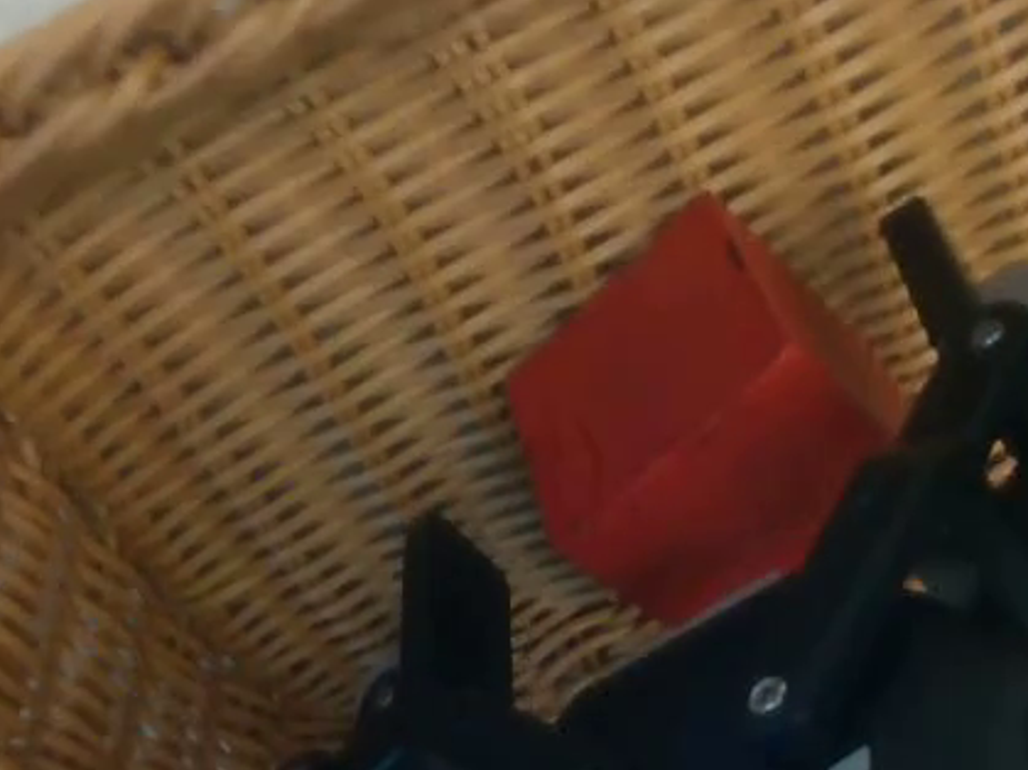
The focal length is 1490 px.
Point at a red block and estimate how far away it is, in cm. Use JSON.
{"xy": [685, 423], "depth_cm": 23.7}
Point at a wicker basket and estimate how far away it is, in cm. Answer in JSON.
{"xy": [52, 555], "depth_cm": 27.8}
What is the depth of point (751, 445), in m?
0.235
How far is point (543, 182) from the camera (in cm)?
25.8
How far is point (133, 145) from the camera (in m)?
0.226
